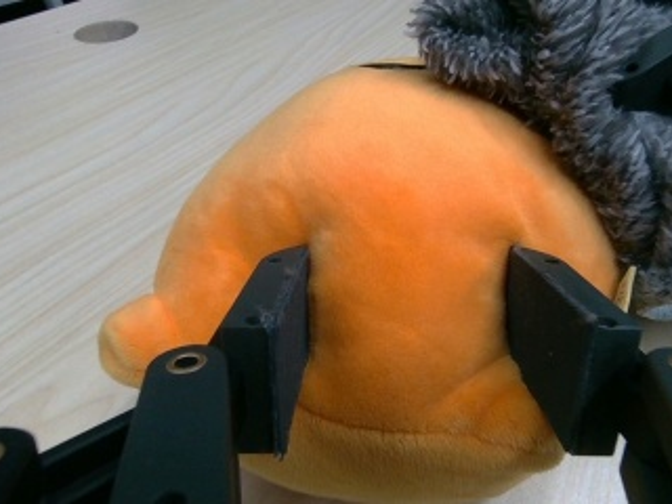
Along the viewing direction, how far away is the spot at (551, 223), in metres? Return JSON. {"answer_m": 0.093}
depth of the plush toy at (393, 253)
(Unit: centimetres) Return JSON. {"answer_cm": 8.9}
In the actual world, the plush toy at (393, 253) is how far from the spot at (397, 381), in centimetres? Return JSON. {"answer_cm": 2.5}
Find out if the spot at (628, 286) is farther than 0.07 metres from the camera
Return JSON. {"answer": true}
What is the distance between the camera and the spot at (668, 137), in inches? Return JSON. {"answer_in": 4.1}
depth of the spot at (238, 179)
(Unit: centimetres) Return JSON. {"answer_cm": 10.1}
